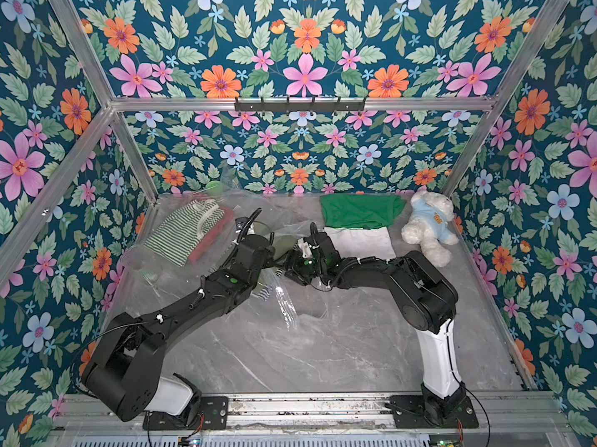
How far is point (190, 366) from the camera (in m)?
0.829
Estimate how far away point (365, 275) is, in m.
0.670
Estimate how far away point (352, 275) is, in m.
0.736
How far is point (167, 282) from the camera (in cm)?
99.0
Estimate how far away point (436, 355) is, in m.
0.591
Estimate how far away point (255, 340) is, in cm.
87.0
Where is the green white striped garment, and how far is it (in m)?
(172, 238), 1.040 m
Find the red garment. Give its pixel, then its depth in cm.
(194, 251), 101.3 cm
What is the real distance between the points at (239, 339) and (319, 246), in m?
0.358
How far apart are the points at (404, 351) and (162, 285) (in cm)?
75.0
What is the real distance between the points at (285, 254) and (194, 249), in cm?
31.1
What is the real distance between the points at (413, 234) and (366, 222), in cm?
20.0
